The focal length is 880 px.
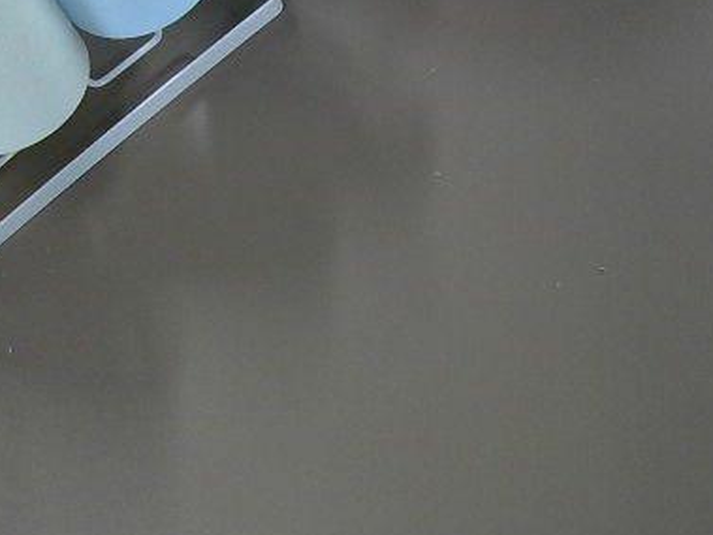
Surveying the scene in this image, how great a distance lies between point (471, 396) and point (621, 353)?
72 millimetres

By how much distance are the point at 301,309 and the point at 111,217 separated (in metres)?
0.106

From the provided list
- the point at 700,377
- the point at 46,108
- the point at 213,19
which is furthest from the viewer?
the point at 213,19

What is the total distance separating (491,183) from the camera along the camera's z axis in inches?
16.33

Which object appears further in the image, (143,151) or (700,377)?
(143,151)

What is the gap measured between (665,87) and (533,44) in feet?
0.217

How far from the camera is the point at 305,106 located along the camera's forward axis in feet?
1.425

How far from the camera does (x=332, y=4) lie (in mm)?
442

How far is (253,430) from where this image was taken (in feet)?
1.341

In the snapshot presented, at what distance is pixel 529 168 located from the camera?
0.414 metres

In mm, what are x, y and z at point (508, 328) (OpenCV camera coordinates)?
(71, 28, 401)

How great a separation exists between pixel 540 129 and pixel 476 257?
0.227 ft

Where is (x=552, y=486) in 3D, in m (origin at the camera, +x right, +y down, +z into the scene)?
(0.088, 0.099, 0.386)

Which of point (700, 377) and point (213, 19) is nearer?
point (700, 377)

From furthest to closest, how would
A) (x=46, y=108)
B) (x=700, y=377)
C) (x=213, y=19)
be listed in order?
(x=213, y=19) → (x=700, y=377) → (x=46, y=108)

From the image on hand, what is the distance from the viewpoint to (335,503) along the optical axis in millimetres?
397

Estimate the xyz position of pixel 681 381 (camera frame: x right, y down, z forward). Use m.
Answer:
(0.147, 0.051, 0.387)

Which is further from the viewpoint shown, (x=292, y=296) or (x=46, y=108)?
(x=292, y=296)

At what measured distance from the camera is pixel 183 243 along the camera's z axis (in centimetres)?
43.0

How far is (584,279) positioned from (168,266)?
19.8 cm

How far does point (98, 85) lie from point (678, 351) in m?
0.308

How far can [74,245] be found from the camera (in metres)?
0.437

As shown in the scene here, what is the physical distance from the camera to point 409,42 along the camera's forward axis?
0.433 meters
